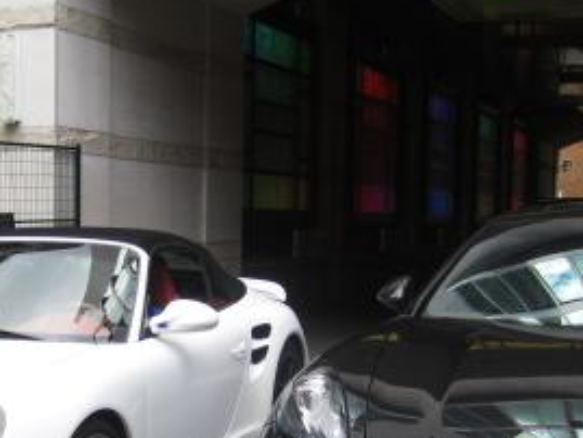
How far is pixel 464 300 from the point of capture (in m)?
4.58

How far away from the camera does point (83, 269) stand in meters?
4.95

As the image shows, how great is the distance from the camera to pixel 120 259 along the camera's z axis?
16.5 ft

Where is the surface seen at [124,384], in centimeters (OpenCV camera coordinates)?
(-65, 64, 435)

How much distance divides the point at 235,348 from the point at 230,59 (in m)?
8.06

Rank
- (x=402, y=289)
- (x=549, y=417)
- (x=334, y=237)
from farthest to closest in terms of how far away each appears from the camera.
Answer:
1. (x=334, y=237)
2. (x=402, y=289)
3. (x=549, y=417)

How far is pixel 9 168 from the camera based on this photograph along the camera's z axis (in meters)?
10.00

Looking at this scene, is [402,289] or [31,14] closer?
[402,289]

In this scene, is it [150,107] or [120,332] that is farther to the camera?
[150,107]

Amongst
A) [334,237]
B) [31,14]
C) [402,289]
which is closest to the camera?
[402,289]

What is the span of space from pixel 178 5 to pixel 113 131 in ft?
6.54

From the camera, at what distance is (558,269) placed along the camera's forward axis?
457cm

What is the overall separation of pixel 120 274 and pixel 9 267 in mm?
517

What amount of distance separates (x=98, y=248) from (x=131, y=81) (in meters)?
6.35

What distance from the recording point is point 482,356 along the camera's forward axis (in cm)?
382

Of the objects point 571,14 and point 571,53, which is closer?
point 571,14

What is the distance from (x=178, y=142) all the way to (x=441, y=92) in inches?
537

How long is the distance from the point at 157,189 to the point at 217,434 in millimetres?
6399

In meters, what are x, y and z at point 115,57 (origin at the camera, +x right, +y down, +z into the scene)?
(-1.68, -1.54, 10.92)

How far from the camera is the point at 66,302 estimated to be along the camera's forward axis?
4753 mm

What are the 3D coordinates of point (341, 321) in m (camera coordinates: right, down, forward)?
(0.63, 1.31, 14.44)

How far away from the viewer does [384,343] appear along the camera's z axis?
4107 mm

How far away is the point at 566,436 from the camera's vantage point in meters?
3.22
